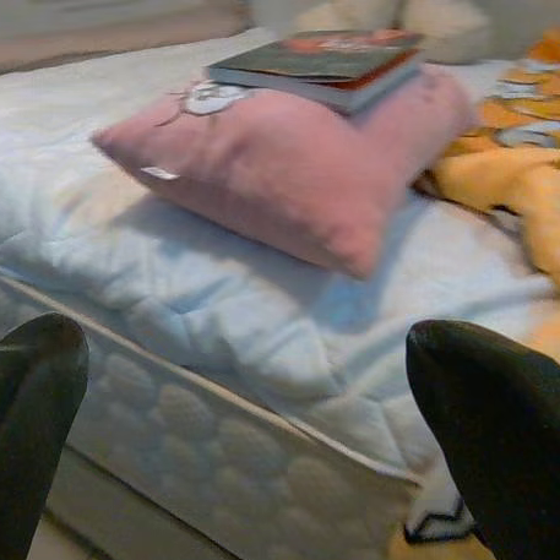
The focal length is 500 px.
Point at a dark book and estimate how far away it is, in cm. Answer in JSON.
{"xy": [326, 55], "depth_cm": 44.1}
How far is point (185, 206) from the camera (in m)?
0.402
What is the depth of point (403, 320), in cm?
35.5
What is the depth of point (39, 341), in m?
0.083
